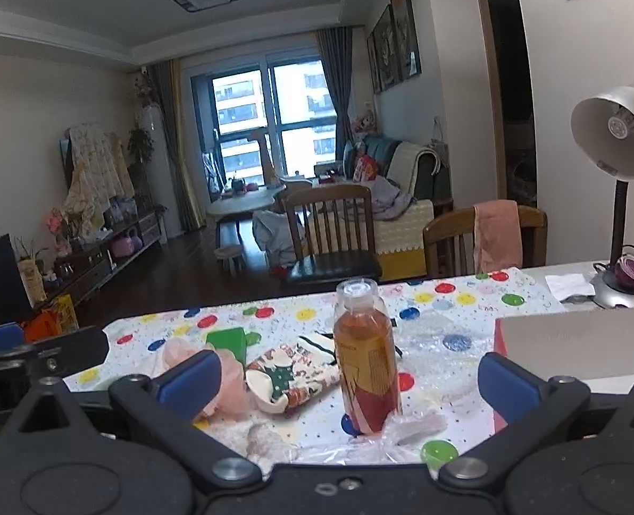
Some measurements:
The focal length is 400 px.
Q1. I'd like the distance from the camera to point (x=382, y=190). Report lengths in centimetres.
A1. Depth: 216.3 cm.

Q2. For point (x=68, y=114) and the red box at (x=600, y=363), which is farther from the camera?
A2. Point (x=68, y=114) is the more distant one.

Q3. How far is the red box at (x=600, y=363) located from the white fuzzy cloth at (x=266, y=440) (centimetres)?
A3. Roughly 42.9 cm.

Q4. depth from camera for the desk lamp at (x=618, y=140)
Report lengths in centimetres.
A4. About 42.3 cm.

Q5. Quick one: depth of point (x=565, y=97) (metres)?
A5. 0.886 m.

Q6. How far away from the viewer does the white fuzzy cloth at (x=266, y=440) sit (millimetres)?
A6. The camera is 418 mm from the white fuzzy cloth at (x=266, y=440).

